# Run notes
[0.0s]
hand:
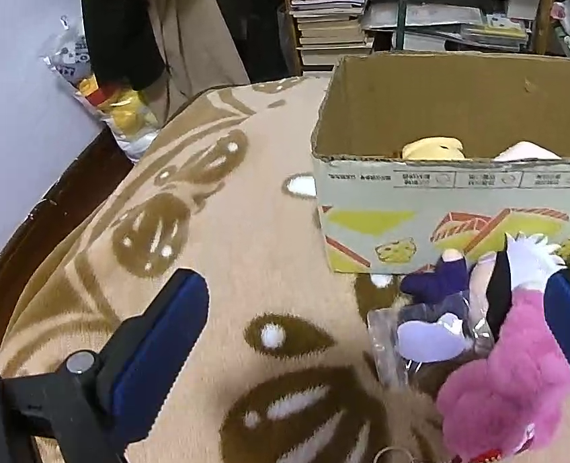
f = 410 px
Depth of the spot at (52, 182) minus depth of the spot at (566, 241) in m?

0.869 metres.

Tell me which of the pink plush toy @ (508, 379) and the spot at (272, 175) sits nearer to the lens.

The pink plush toy @ (508, 379).

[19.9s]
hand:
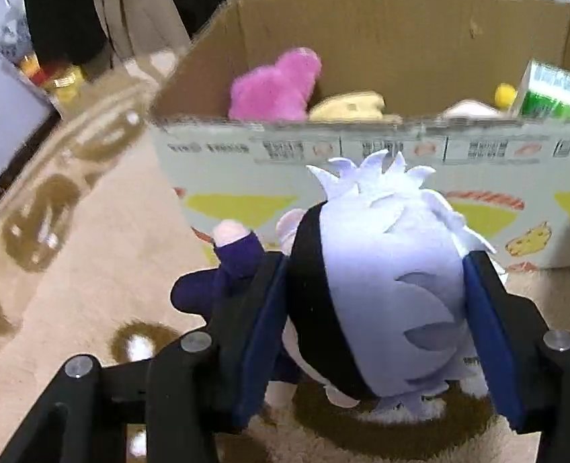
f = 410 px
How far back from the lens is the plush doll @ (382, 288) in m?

0.105 metres.

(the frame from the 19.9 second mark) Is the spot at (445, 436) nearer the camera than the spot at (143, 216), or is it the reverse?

The spot at (445, 436).

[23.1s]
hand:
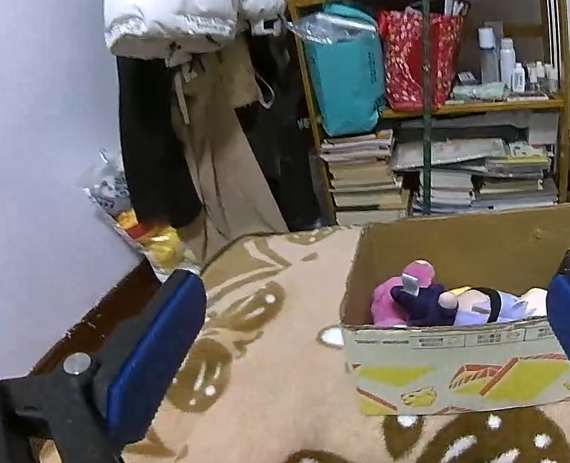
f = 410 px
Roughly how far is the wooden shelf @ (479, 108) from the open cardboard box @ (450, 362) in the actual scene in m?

0.851 metres.

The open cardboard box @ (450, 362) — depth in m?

0.263 metres.

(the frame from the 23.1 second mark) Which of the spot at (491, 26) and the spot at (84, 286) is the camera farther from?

The spot at (84, 286).

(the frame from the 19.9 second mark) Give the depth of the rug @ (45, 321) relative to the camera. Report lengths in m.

0.255 metres.

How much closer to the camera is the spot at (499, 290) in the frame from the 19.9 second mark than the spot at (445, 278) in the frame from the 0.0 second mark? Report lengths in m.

0.165 metres.

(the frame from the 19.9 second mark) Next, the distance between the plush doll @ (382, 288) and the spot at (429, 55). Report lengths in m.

0.214 metres.

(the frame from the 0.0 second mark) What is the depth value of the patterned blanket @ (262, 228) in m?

0.361 metres.

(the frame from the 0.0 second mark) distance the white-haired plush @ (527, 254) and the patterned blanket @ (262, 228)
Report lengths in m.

0.216 metres.

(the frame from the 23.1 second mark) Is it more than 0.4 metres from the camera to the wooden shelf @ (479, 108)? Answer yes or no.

Yes.

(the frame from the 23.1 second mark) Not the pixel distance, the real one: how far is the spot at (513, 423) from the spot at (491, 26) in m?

1.040 metres.

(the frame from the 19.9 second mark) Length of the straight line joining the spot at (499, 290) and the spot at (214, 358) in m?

0.067 metres.

